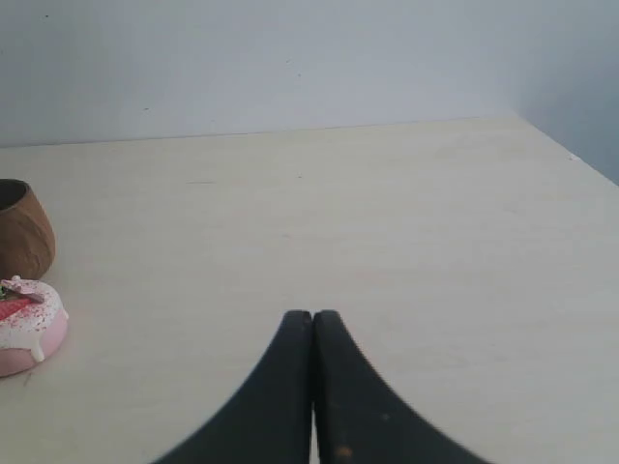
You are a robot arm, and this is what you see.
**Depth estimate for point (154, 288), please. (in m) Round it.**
About 0.40 meters

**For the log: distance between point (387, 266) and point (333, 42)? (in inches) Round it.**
About 13 inches

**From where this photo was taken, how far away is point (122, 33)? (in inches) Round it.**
About 23 inches

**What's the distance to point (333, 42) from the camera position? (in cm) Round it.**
About 62 centimeters

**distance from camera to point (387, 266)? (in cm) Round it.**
About 42 centimeters

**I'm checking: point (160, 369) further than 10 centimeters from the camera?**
Yes

